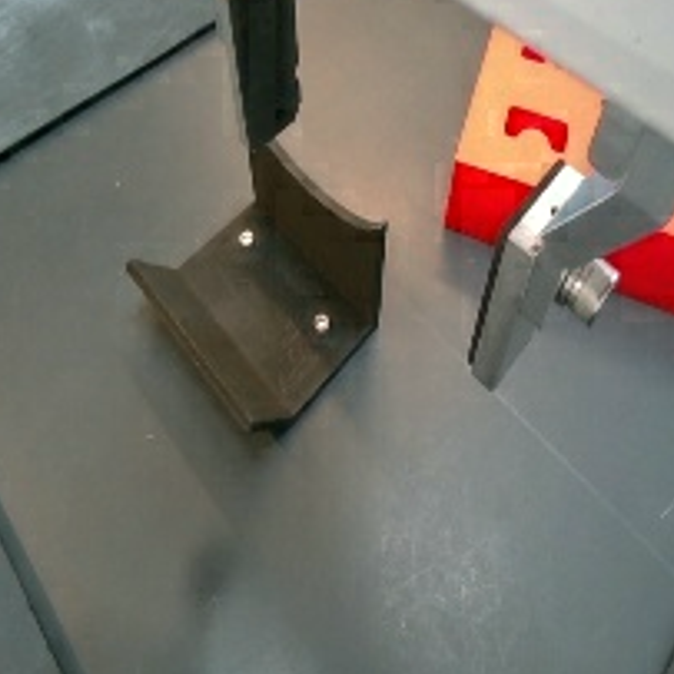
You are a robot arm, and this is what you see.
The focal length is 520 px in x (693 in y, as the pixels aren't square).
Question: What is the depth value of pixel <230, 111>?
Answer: About 43.4 cm.

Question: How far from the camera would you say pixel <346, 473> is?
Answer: About 30.1 cm.

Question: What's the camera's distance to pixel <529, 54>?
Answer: About 39.3 cm.

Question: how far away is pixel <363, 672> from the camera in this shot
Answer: About 25.8 cm.

